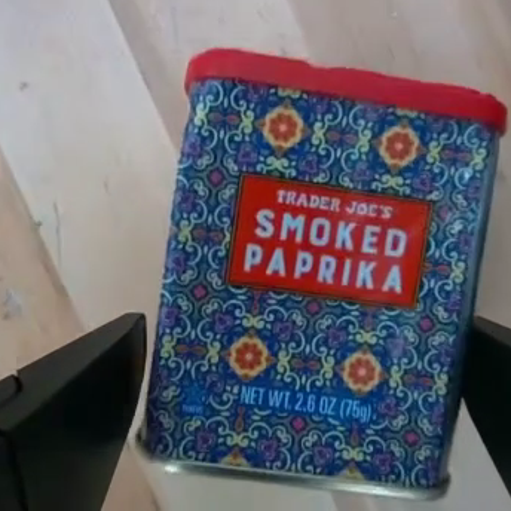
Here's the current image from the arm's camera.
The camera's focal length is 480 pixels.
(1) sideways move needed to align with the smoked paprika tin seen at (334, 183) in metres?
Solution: 0.004 meters right.
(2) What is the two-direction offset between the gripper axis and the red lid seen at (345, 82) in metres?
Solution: 0.006 meters right and 0.054 meters up.
